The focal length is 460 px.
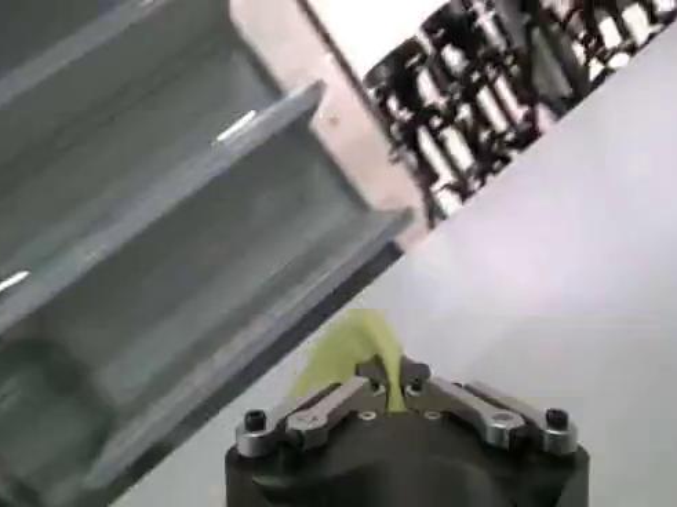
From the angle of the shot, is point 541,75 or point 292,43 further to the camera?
point 541,75

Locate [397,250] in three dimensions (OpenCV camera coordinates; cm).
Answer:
(19.0, -1.0, 143.8)

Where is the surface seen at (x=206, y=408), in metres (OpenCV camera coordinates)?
(-0.374, 0.441, 1.307)

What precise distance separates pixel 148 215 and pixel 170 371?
1.611 feet

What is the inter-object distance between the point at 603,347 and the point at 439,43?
1203 millimetres

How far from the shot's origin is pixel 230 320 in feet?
4.18

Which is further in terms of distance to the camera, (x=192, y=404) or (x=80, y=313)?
(x=80, y=313)

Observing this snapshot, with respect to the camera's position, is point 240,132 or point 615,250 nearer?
point 615,250

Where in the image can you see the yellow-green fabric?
(350, 347)

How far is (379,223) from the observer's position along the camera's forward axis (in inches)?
45.61

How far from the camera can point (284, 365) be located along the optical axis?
571 mm

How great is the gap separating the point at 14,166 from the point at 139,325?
1.726 ft

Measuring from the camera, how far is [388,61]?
3.923 feet

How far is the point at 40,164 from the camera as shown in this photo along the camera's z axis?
1248 millimetres

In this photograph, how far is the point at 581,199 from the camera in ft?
1.42

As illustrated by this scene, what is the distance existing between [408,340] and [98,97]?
115.9 centimetres

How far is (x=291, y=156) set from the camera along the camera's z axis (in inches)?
54.56

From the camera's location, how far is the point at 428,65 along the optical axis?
1.11 meters
